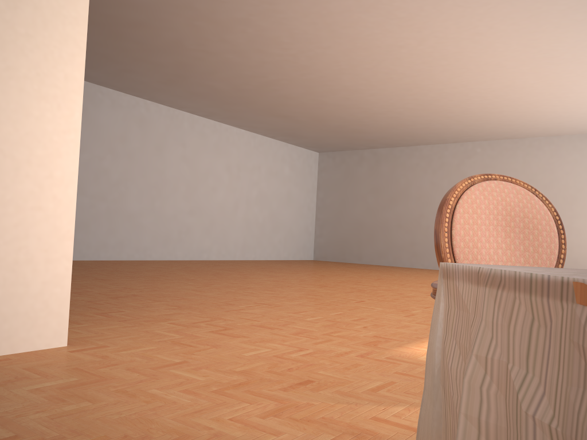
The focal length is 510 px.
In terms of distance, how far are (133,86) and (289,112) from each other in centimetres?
387

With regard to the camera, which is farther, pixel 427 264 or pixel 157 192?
pixel 427 264

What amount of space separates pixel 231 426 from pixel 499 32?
300 inches

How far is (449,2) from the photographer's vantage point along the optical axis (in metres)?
6.83

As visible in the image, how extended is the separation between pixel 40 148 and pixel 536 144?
47.5 ft

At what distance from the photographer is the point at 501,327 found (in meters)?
0.69

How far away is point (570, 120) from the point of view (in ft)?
40.9

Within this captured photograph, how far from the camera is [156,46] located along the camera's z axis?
898cm

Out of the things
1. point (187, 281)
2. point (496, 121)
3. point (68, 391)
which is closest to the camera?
point (68, 391)

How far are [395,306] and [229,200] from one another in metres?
9.95

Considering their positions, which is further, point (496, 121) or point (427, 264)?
point (427, 264)

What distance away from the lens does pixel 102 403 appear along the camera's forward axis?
2062 millimetres

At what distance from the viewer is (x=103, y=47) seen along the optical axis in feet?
30.2

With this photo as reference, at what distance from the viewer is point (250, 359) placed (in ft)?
9.66

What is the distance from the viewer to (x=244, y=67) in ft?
32.4

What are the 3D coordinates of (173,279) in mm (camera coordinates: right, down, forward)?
(-1859, 822, 7867)

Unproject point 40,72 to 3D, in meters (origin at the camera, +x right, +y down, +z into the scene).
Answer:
(-1.42, -0.87, 2.87)

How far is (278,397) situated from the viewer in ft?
7.40

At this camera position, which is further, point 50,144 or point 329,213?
point 329,213

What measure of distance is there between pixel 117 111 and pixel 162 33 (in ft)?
13.6

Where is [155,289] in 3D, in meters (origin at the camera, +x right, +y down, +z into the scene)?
(-1.73, 0.79, 6.37)

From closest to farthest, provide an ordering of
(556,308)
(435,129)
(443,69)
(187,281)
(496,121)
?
1. (556,308)
2. (187,281)
3. (443,69)
4. (496,121)
5. (435,129)

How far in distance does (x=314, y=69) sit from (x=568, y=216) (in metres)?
8.71
